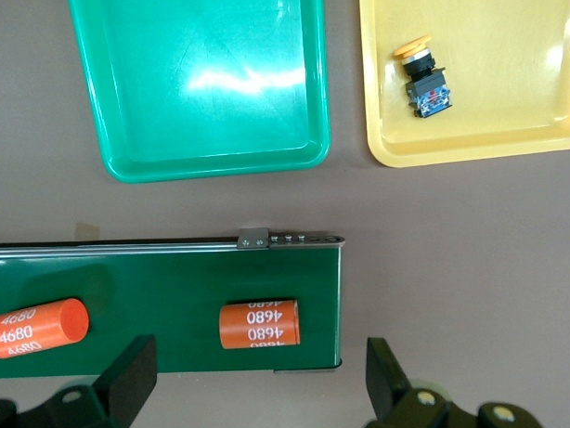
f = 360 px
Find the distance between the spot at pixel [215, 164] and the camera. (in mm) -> 410
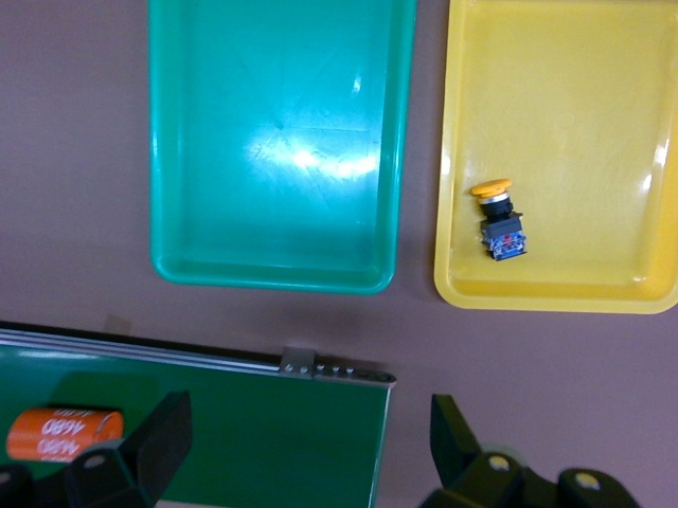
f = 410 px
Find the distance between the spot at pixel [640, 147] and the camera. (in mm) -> 423
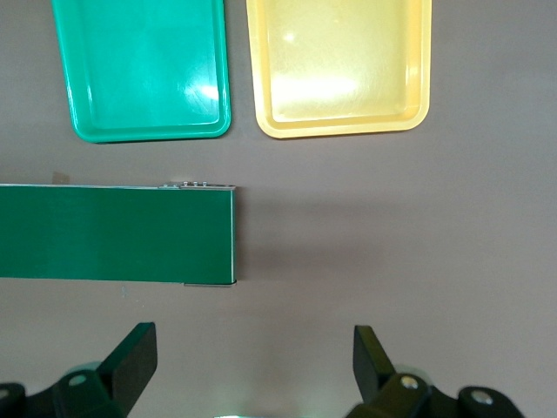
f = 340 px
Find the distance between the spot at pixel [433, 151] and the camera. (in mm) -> 548
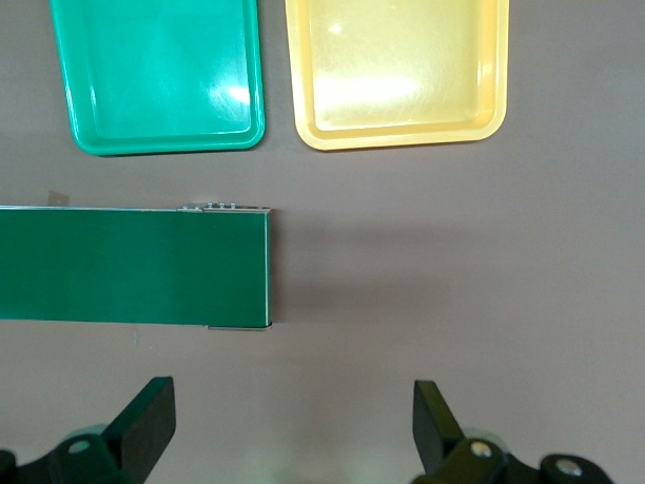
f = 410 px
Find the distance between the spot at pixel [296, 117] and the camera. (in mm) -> 521
